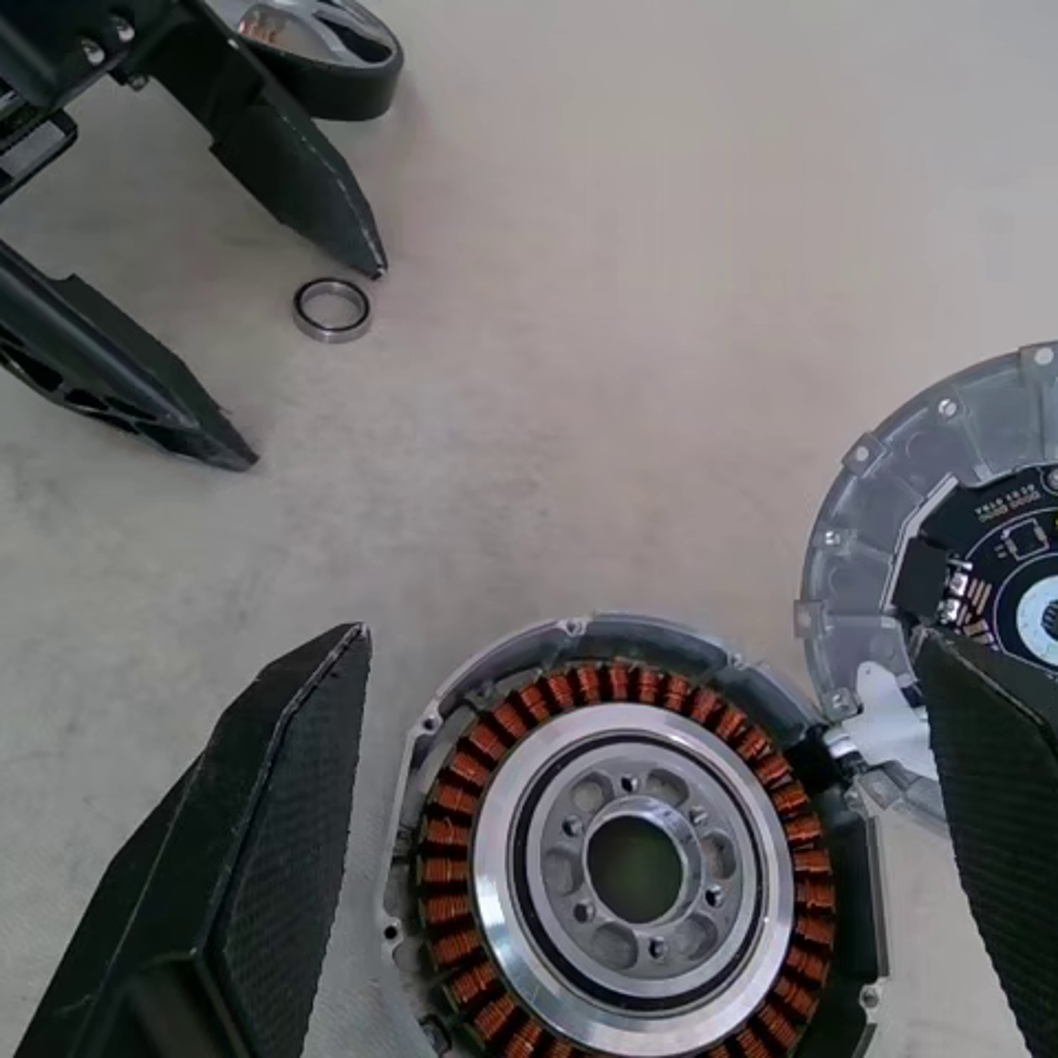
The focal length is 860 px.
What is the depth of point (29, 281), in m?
0.16
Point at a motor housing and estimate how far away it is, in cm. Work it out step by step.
Location: (635, 851)
Edge pixels: (393, 836), (873, 836)
Size in the image = 873 - 393 = 480 px
True size ≈ 8.2 cm
Distance = focal length × true size / size in the image = 860 × 8.2 / 480 = 14.7 cm
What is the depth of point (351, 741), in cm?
10.0
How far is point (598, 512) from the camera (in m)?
0.21
